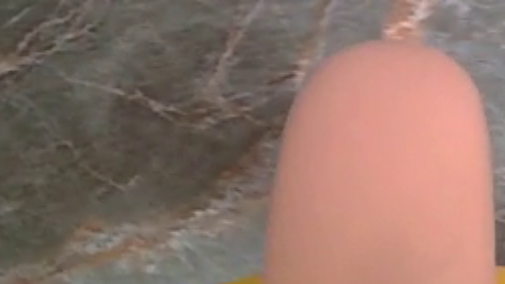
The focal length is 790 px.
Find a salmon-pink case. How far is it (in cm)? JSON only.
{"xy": [379, 208], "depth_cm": 6.4}
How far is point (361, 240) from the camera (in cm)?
6.3
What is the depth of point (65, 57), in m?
0.11
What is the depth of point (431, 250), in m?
0.06
